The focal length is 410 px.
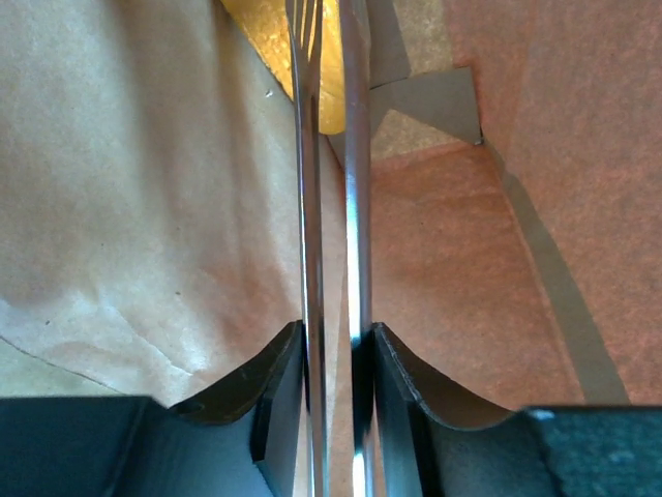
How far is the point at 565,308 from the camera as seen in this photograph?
0.178 metres

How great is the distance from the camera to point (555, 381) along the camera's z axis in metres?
0.165

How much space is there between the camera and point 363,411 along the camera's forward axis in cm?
12.3

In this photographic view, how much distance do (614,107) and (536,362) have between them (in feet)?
0.351

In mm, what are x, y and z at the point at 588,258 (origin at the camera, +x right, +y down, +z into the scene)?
(107, 1, 173)

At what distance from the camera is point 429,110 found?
25.8 cm

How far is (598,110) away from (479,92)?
8.9cm

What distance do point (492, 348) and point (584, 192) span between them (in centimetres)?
8.0

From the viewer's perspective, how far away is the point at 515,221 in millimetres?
224

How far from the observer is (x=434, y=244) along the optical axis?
0.772 feet

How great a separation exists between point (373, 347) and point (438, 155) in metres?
0.191

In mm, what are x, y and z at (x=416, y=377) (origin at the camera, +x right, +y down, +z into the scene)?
(16, 26, 86)

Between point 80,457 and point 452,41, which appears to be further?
point 452,41

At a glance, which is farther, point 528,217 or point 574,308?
point 528,217

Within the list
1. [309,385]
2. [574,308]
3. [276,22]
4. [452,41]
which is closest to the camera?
[309,385]

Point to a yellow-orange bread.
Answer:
(271, 47)

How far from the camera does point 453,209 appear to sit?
245 millimetres

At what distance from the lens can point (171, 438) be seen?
0.041 meters
